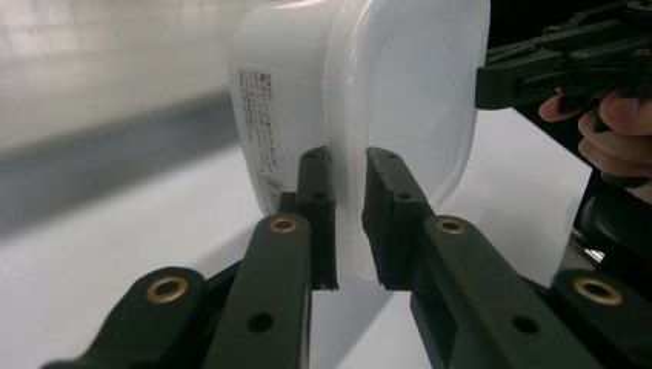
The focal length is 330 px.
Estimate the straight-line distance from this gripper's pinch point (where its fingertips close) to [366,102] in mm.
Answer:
32

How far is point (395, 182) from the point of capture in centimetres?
9.1

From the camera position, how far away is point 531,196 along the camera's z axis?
1.236 feet

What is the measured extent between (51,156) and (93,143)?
2.3cm

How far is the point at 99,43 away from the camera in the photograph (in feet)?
0.817

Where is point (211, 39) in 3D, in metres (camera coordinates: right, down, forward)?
(-0.105, -0.134, 0.305)

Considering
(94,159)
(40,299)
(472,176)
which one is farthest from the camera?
(472,176)

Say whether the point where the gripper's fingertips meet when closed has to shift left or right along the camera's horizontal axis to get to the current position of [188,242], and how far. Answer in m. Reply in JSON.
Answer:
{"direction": "left", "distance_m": 0.092}

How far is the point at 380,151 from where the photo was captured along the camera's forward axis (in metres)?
0.112

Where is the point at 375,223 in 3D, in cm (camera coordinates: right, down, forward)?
(1.4, 1.1, 9.4)

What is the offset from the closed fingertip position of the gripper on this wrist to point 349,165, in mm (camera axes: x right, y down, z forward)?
(-1, -9, 9)

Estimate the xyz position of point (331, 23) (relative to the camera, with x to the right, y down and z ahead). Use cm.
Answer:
(0.2, -5.6, 11.5)

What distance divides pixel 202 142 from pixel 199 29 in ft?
0.420

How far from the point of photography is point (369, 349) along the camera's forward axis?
201 millimetres

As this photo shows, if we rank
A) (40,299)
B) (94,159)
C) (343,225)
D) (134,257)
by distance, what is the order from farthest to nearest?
(94,159), (134,257), (40,299), (343,225)

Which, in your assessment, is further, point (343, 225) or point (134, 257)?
point (134, 257)

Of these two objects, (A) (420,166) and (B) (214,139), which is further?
(B) (214,139)

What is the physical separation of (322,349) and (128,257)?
119 millimetres

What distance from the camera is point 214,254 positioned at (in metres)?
0.200

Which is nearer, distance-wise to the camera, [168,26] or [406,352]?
[406,352]

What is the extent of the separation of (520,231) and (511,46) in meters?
0.209

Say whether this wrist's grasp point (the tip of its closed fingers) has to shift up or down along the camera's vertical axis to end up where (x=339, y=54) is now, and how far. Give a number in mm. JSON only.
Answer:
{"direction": "up", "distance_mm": 44}

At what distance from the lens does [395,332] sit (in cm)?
21.4

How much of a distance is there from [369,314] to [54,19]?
1.021 ft

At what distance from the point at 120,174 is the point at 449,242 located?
20.8cm

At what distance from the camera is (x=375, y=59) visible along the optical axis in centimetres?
12.1

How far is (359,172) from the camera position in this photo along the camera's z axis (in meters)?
0.125
